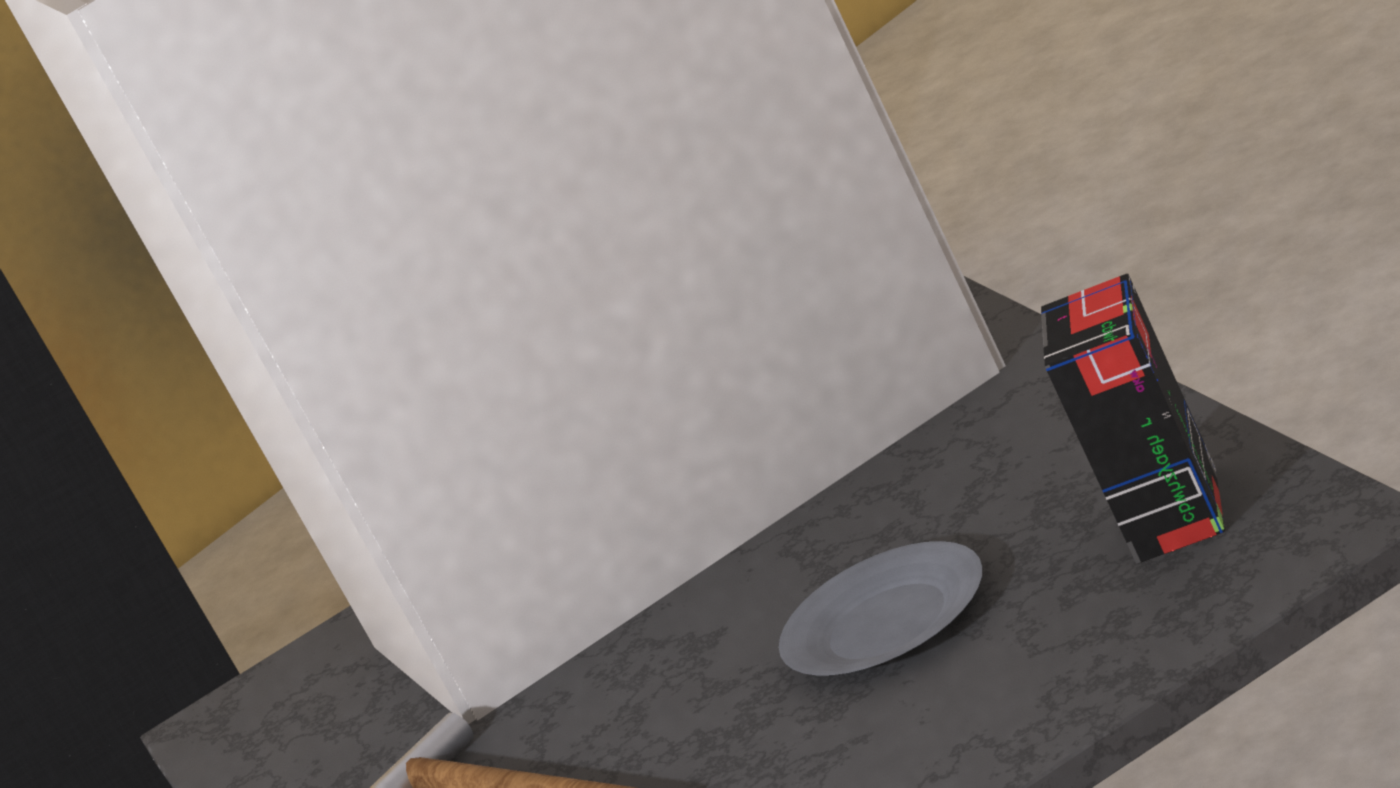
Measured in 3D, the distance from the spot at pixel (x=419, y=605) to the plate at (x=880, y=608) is 0.4 m.
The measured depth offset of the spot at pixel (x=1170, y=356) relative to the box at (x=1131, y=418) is 2.0 m.
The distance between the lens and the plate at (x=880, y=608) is 2.6 m.
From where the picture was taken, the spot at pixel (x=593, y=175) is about 2.7 m away.
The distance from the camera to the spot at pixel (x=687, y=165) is 2.8 m.
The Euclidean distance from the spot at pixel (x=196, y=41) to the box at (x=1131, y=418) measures 0.7 m.
